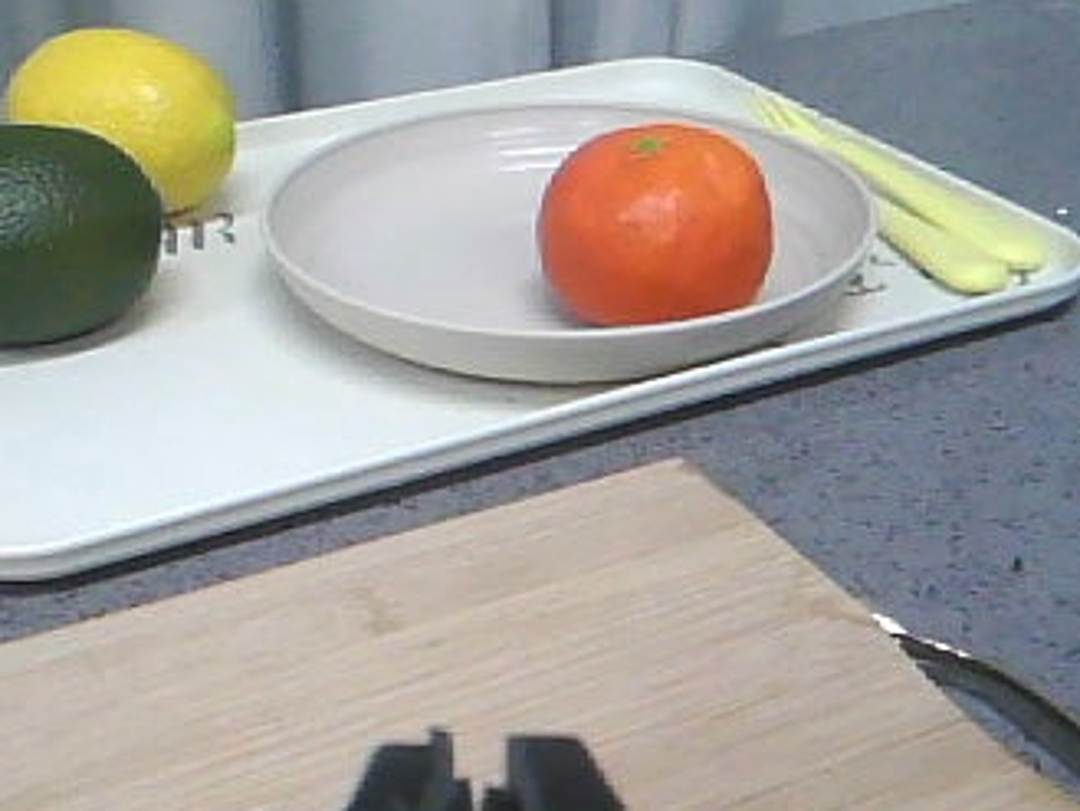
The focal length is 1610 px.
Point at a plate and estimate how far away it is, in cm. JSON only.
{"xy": [402, 231], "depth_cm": 57.3}
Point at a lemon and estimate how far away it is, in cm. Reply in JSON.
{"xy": [119, 83], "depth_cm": 54.3}
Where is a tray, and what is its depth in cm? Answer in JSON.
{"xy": [221, 412], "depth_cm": 46.1}
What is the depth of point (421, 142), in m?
0.597
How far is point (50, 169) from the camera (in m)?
0.466
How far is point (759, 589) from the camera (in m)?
0.362
